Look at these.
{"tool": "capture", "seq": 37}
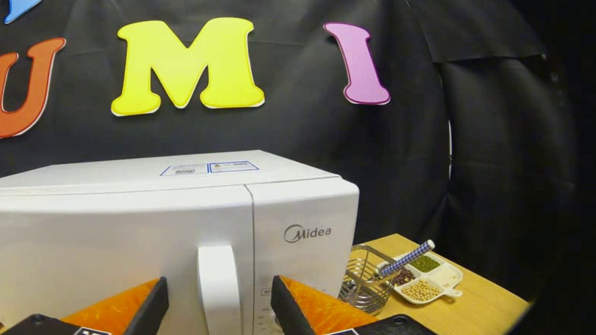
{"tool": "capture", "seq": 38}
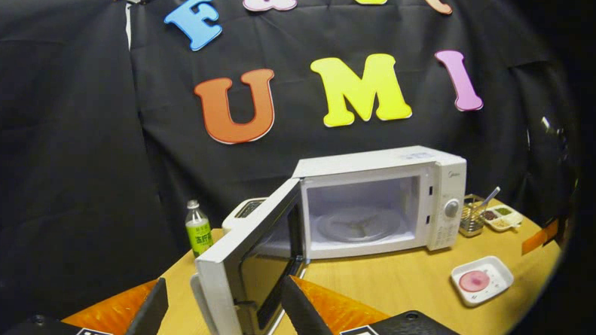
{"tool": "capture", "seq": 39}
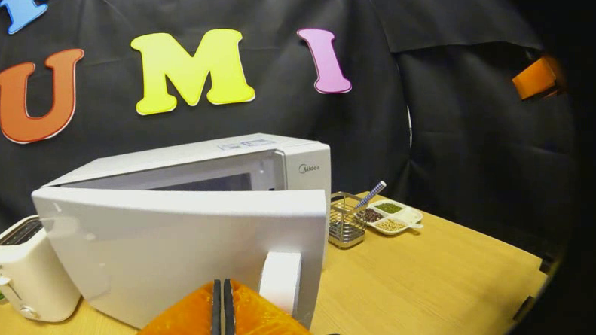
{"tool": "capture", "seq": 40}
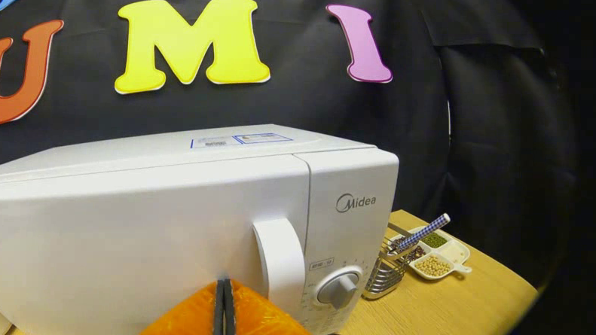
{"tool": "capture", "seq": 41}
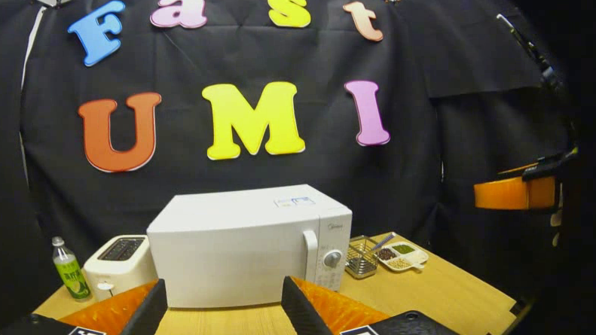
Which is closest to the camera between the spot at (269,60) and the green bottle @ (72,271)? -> green bottle @ (72,271)
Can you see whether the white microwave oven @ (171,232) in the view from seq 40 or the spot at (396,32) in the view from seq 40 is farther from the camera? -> spot at (396,32) in the view from seq 40
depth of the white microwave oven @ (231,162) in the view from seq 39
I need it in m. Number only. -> 0.272
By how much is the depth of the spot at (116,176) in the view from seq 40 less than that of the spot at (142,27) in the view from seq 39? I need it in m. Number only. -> 0.384
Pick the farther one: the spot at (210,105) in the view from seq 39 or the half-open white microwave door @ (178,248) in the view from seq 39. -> spot at (210,105) in the view from seq 39
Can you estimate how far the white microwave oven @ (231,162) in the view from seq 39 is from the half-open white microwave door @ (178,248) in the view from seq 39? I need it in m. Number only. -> 0.152
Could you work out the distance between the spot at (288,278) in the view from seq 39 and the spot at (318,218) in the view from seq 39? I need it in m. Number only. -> 0.042
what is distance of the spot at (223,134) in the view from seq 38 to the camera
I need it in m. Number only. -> 0.833
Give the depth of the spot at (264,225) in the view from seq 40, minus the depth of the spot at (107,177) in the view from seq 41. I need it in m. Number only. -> -0.480
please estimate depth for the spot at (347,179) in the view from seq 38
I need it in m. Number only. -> 0.473
